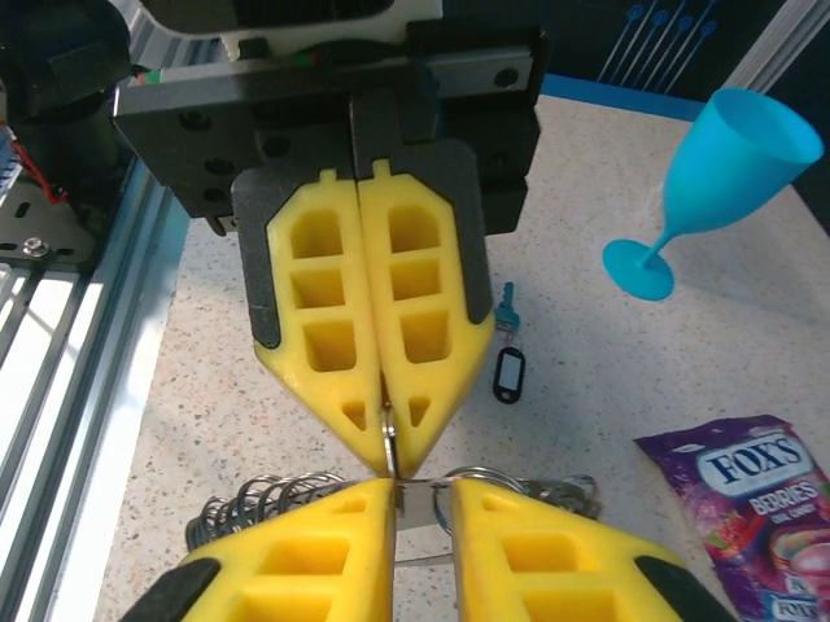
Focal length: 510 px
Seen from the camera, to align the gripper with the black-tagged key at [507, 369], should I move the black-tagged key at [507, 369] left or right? Left
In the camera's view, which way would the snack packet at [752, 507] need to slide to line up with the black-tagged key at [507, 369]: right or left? Left
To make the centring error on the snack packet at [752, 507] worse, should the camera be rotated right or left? Left
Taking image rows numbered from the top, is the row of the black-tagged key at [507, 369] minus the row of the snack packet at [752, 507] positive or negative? Negative
